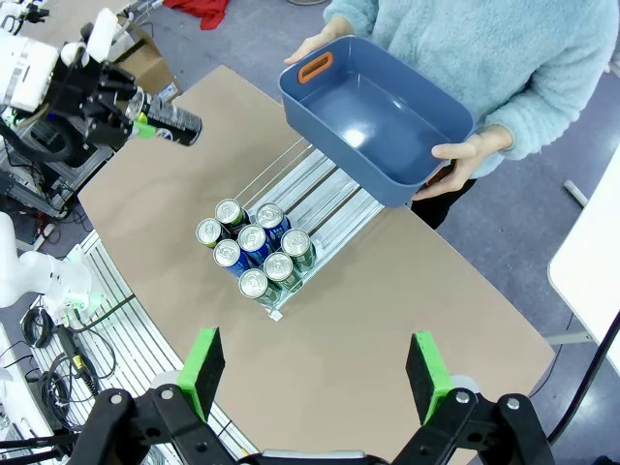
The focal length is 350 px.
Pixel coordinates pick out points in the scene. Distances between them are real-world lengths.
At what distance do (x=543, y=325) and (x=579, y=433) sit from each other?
2.260ft

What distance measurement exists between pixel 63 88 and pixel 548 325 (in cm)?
201.6

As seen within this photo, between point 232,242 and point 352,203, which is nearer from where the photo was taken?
point 232,242

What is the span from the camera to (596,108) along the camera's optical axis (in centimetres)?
177.1

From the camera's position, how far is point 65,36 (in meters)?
1.20

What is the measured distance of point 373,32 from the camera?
614 mm

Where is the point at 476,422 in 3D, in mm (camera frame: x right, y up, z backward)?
(51, -54, -87)

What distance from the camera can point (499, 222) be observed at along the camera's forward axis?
5.425ft

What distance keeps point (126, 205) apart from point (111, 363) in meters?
0.46

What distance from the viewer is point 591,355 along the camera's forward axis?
1.38m

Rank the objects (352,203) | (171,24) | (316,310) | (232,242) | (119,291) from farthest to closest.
(171,24), (119,291), (352,203), (316,310), (232,242)

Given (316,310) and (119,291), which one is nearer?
(316,310)

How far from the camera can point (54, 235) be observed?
1.86 metres

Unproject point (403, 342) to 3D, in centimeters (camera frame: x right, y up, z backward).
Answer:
(19.4, -20.2, -67.5)

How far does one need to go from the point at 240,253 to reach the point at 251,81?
5.680 feet

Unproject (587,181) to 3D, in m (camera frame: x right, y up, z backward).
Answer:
(1.729, 0.382, -1.644)

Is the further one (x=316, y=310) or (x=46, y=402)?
(x=46, y=402)

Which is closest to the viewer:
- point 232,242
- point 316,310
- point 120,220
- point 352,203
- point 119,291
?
point 232,242

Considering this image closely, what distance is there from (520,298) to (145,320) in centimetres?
166.3

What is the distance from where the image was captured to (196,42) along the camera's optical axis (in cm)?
220.0

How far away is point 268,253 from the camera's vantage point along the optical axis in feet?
2.17

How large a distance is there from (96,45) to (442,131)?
1.777ft

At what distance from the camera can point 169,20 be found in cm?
236.6
